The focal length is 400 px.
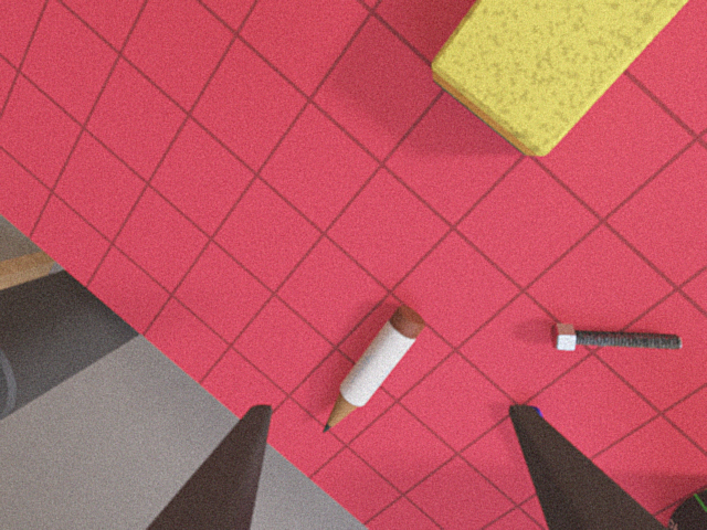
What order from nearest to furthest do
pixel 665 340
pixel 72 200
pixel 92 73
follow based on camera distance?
pixel 665 340 < pixel 92 73 < pixel 72 200

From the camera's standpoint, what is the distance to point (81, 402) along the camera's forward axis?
1.304 metres

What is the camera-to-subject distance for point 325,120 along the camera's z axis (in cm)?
20.3

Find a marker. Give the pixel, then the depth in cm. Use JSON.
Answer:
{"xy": [376, 362], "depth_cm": 21.5}

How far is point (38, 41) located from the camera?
0.731 feet

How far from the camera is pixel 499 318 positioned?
8.36 inches

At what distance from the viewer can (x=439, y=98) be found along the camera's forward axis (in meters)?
0.189

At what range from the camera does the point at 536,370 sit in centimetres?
21.6

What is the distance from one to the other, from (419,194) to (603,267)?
0.097 m

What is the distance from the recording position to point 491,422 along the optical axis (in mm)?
230

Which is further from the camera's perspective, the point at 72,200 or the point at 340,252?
the point at 72,200

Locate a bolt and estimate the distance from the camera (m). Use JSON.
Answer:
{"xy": [611, 338], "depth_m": 0.195}

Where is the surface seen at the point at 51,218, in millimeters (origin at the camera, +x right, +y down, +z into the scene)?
(-192, -30, 254)

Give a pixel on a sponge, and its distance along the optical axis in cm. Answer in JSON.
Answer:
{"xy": [542, 61], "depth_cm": 14.8}

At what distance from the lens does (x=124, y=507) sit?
1401 millimetres

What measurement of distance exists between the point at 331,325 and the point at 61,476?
5.681ft

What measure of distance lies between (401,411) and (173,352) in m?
0.152

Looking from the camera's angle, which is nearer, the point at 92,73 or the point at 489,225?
the point at 489,225

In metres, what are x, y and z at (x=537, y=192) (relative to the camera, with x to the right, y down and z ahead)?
(0.088, -0.035, 0.192)

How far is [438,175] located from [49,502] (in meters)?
1.967
